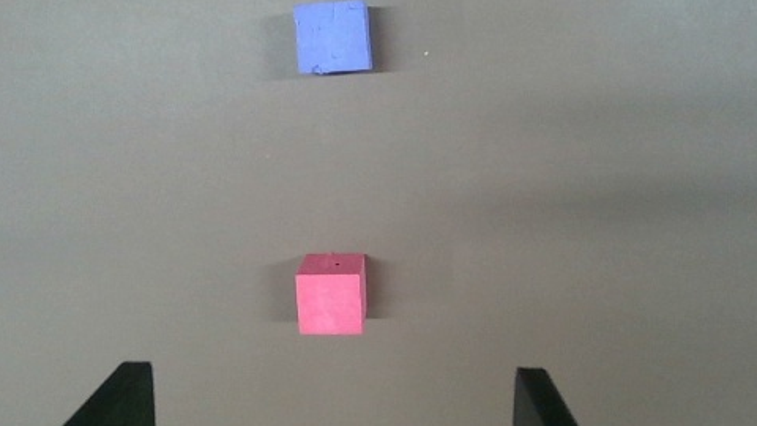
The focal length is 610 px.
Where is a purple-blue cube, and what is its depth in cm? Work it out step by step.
Position in the image: (331, 29)
Edge pixels: (297, 40), (368, 34)
Span in the image = √((368 − 297)² + (40 − 34)²) = 71 px
Actual span ≈ 6.1 cm
Depth = focal length × actual span ÷ span in the image = 610 × 6.1 ÷ 71 = 52.4 cm
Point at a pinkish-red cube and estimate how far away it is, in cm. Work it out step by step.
Position in the image: (328, 278)
Edge pixels: (331, 254), (331, 333)
Span in the image = 333 − 254 = 79 px
Actual span ≈ 7.5 cm
Depth = focal length × actual span ÷ span in the image = 610 × 7.5 ÷ 79 = 57.9 cm
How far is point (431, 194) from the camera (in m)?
0.604
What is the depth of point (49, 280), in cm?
64.0
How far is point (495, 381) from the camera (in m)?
0.634
